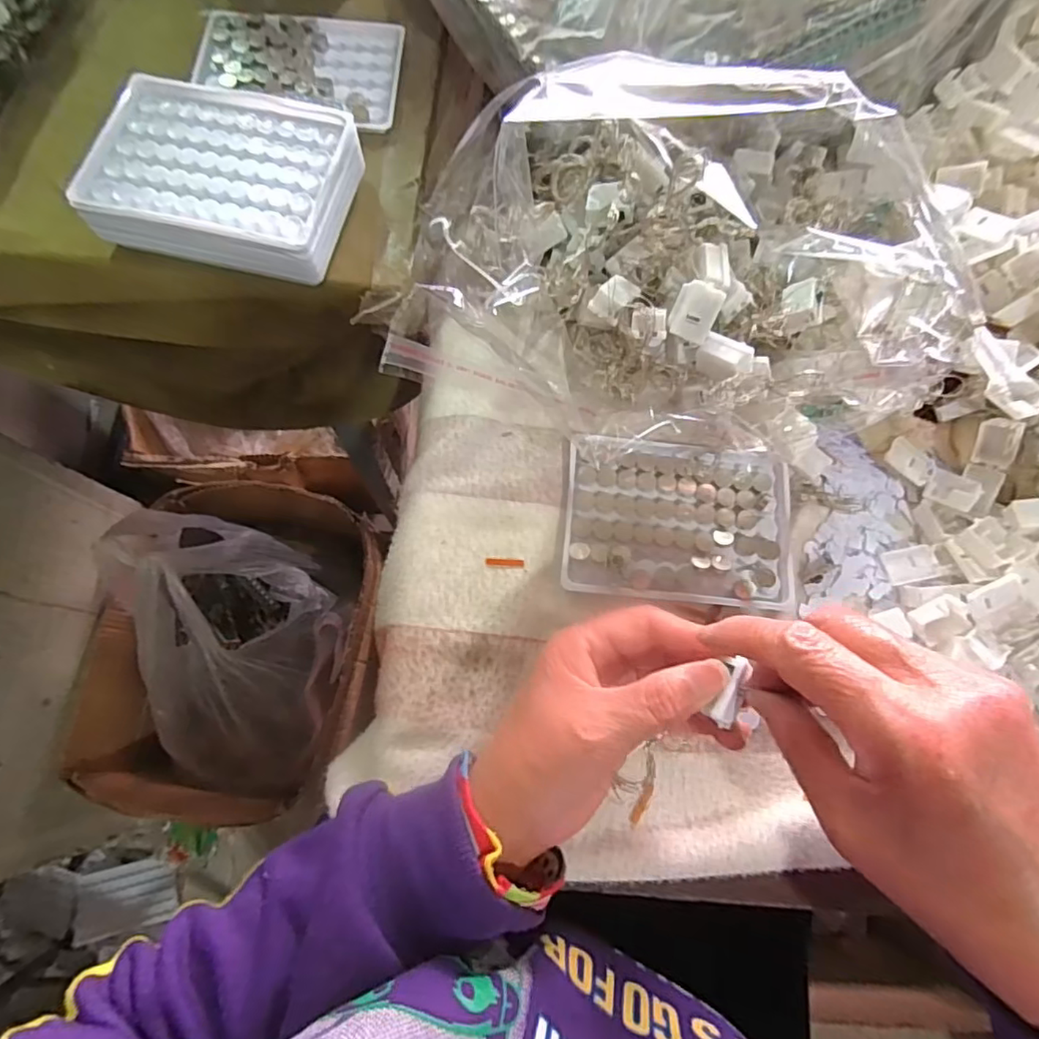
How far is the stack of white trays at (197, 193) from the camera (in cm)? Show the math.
Edge pixels: (88, 150), (352, 206)
Real size ≈ 15.2 cm
Size in pixels = √((352 - 88)² + (206 - 150)²) = 270 px
Focal length ≈ 580 px
Distance from the camera = focal length · real size / size in pixels = 580 · 15.2 / 270 = 32.7 cm
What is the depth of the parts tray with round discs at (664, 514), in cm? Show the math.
Edge pixels: (563, 511), (789, 537)
Real size ≈ 12.9 cm
Size in pixels = √((789 - 563)² + (537 - 511)²) = 227 px
Distance from the camera = focal length · real size / size in pixels = 580 · 12.9 / 227 = 33.0 cm
